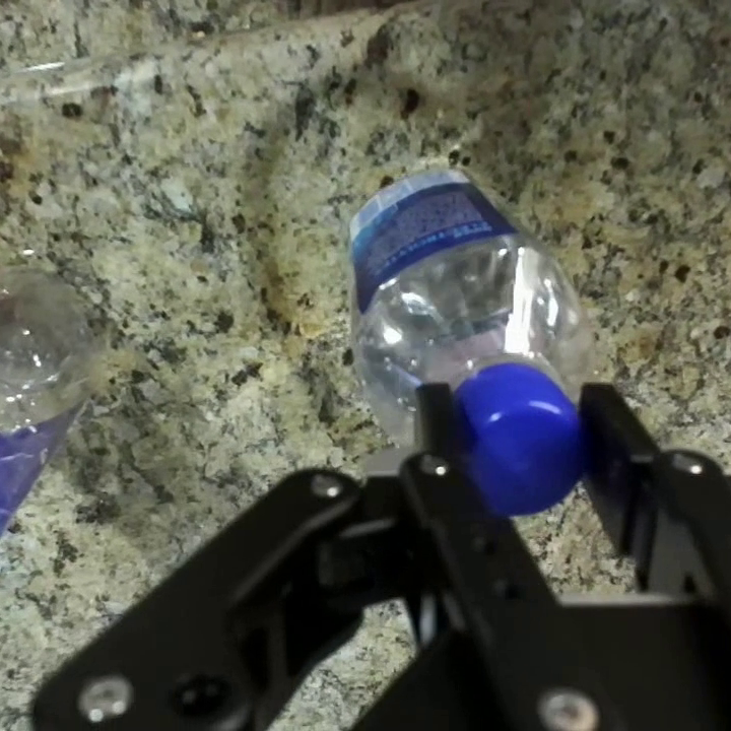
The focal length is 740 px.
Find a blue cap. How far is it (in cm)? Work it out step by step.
Pixel: (526, 424)
Opposite edges: (509, 364), (536, 512)
Size in the image = √((536 - 509)² + (512 - 364)²) = 150 px
Actual size ≈ 3.2 cm
Distance from the camera = focal length · actual size / size in the image = 740 · 3.2 / 150 = 15.8 cm
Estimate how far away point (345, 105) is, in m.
0.29
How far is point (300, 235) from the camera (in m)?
0.31
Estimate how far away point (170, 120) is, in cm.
29.0
